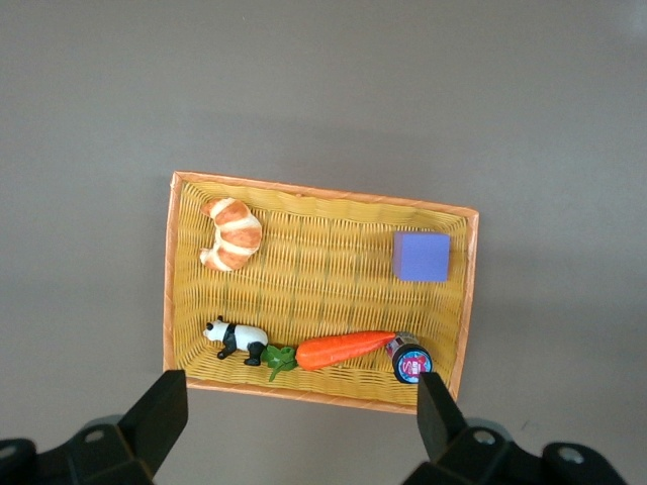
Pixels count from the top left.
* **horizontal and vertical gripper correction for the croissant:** 10.4 centimeters to the left, 5.0 centimeters up
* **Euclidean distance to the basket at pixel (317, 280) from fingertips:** 40.2 centimeters
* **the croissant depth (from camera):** 51.1 centimeters
